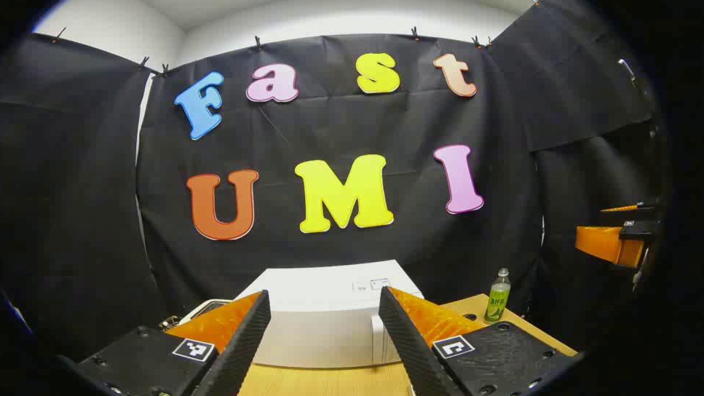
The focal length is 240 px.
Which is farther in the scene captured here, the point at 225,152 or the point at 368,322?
the point at 225,152

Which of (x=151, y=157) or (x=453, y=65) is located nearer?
(x=151, y=157)

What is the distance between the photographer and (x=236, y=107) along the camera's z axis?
78.5 centimetres

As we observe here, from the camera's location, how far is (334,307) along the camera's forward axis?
395 millimetres

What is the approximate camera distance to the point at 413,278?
80.6 cm

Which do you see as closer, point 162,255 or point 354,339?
point 354,339

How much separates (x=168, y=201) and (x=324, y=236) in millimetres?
655

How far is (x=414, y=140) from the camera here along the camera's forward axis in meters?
0.862

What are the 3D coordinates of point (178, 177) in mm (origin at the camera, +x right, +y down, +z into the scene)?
(-692, -88, 740)

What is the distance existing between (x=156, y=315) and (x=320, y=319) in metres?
0.870

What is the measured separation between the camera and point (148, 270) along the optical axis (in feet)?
2.122

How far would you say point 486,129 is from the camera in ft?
2.727

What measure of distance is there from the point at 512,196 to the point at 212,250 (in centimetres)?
120.4

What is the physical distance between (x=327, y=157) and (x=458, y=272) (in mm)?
720

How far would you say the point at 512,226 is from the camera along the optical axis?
77.0 cm

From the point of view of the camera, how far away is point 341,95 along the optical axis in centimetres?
84.1

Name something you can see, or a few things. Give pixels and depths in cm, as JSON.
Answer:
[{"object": "closed microwave", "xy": [329, 319], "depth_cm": 39.0}]

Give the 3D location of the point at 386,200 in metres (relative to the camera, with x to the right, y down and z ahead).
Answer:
(0.130, 0.011, 0.854)
